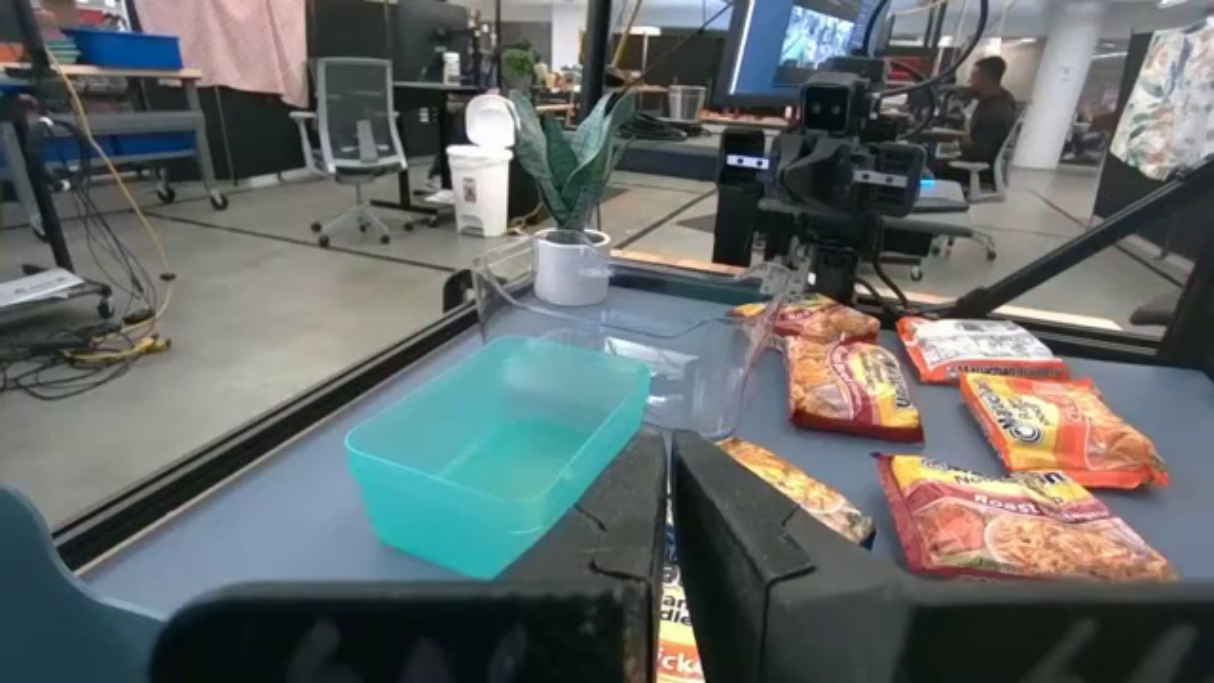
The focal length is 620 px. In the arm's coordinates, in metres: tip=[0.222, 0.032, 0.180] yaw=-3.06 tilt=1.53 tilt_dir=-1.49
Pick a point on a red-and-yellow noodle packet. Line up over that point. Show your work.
Red-and-yellow noodle packet: at (1017, 528)
Going straight down, the gripper lands: below the picture
Error right in the picture ≈ 0.226 m
Error up in the picture ≈ 0.183 m
Picture right, in the arm's axes = (cos(yaw), sin(yaw)) = (cos(-3.06), sin(-3.06)) = (-0.997, -0.082)
Picture up, in the arm's axes = (-sin(yaw), cos(yaw)) = (0.082, -0.997)
Move = error right · picture right + error up · picture up = 0.226 · (-0.997, -0.082) + 0.183 · (0.082, -0.997) = (-0.210, -0.201) m
Target = tip + move = (0.222, 0.032) + (-0.210, -0.201) = (0.012, -0.169) m
Length of the move = √((-0.210)² + (-0.201)²) = 0.291 m
Lined up before moving (within 0.02 m)? 0.291 ≥ 0.02, so no
